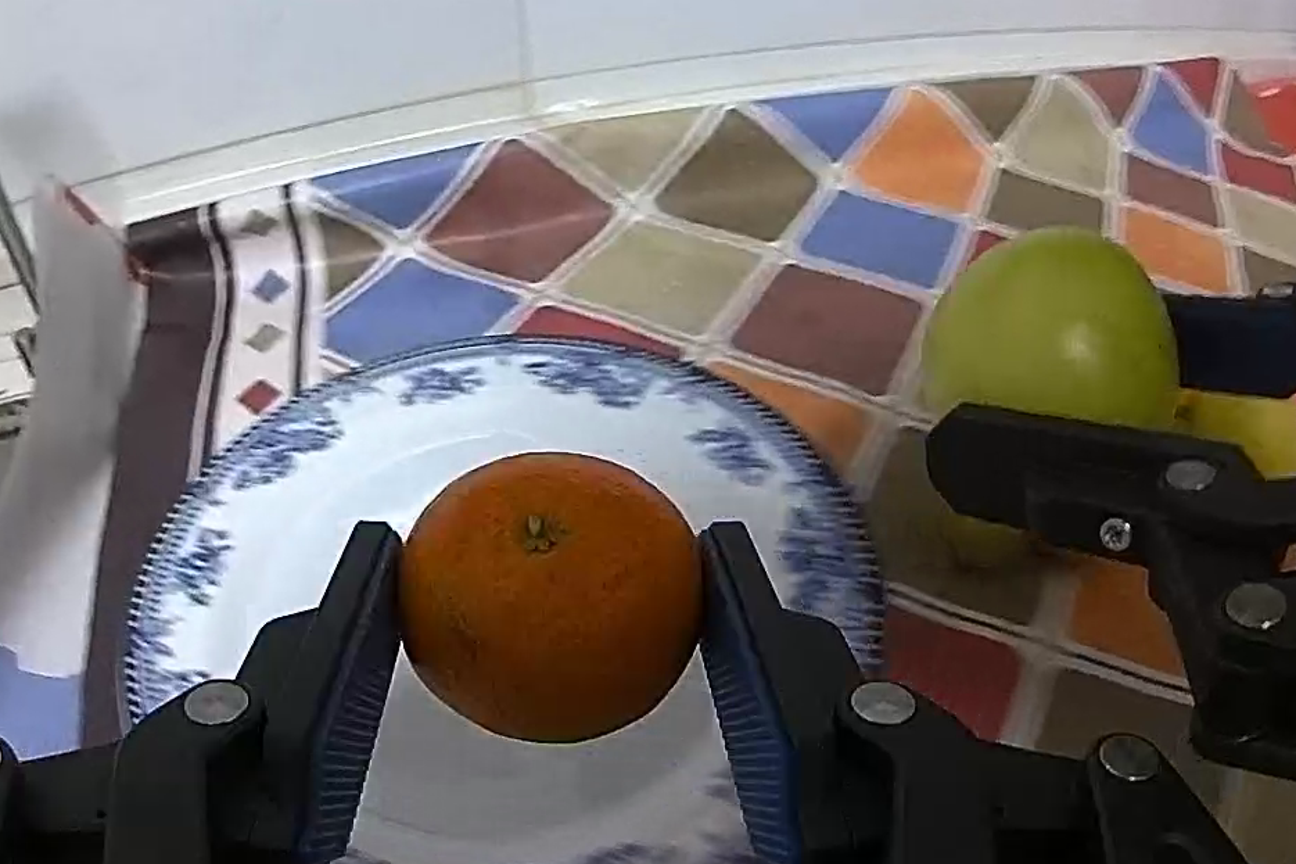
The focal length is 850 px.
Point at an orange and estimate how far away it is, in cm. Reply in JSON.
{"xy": [545, 588], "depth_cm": 9.8}
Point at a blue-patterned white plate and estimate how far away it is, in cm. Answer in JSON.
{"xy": [491, 859], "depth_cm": 17.4}
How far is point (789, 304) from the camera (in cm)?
34.6
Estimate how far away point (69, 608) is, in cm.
24.6
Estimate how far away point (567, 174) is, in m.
0.394
